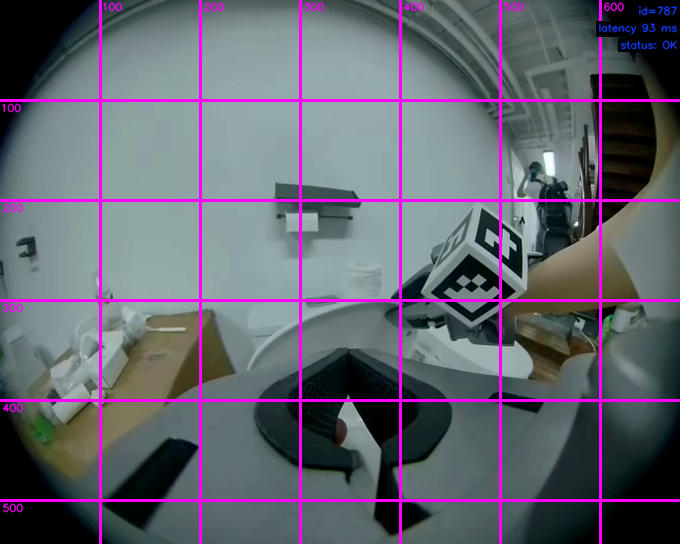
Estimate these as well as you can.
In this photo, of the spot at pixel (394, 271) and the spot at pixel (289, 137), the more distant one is the spot at pixel (394, 271).
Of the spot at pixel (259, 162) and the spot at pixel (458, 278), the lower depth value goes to the spot at pixel (458, 278).
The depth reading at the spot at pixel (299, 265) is 23 inches.
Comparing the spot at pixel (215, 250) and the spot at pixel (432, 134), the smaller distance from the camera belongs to the spot at pixel (215, 250).
